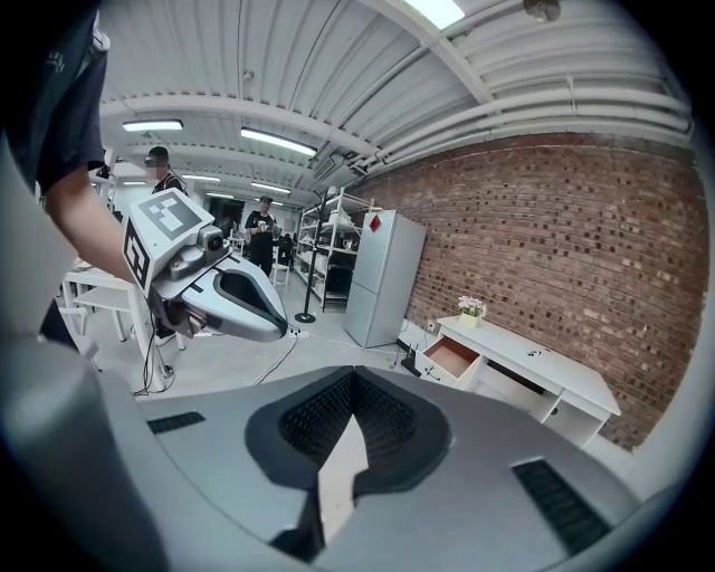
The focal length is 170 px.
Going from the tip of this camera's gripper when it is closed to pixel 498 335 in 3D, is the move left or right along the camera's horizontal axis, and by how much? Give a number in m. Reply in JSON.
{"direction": "right", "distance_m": 1.028}

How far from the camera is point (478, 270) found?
4.639ft

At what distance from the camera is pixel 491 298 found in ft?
4.247

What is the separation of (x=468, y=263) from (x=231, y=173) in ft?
23.157

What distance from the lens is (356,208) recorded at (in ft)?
10.032

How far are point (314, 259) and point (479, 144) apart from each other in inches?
96.80

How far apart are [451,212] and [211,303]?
212.2 centimetres

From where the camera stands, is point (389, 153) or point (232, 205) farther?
point (232, 205)

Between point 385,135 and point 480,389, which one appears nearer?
point 480,389

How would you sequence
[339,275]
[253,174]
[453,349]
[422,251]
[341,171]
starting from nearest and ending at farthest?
[453,349], [422,251], [339,275], [341,171], [253,174]

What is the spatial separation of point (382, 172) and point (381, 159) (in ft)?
1.705

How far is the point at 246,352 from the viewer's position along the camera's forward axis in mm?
1375

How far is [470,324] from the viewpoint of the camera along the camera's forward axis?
1.036 meters

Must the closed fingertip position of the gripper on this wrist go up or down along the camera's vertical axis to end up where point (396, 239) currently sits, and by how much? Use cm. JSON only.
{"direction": "up", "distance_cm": 50.9}

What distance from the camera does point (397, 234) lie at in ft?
5.512

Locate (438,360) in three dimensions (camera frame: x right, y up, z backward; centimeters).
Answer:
(58.4, -54.4, -107.4)

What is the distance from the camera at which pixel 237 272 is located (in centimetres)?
17.3

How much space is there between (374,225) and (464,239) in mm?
964

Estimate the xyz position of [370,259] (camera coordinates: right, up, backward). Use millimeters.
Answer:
(158, 269, -1871)

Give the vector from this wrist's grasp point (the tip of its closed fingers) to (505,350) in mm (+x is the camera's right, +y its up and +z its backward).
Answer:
(879, -336, -655)

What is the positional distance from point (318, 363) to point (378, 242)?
4.460 feet

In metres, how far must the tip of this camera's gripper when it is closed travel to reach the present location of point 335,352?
1.795

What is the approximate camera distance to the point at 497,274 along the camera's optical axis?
4.118ft

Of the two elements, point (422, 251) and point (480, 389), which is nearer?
point (480, 389)

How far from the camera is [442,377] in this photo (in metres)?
0.840

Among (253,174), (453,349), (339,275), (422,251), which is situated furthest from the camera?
(253,174)

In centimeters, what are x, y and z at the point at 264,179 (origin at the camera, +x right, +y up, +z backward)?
(-315.2, 358.7, -485.1)
